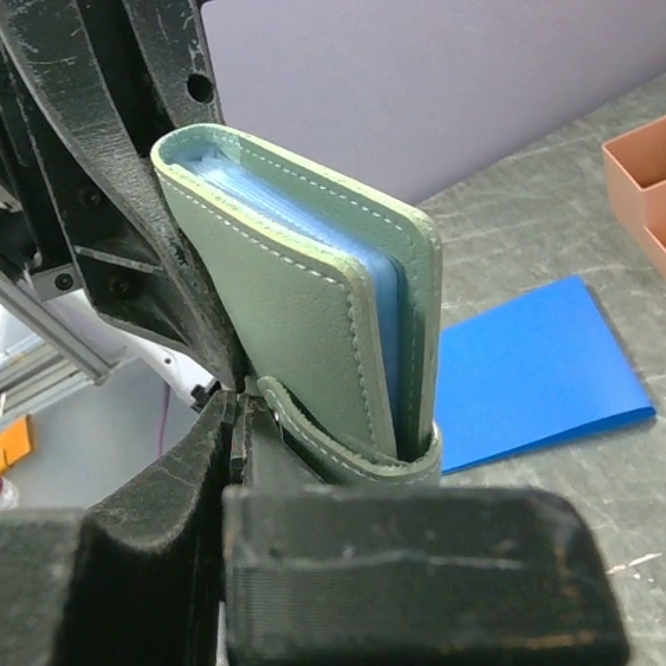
If I'm looking through this camera, how far away is the soft sage-green folding wallet? Report lengths in cm. Digits only.
10.3
How far do I need to slide sideways to line up with the soft sage-green folding wallet? Report lengths in cm.
1.0 right
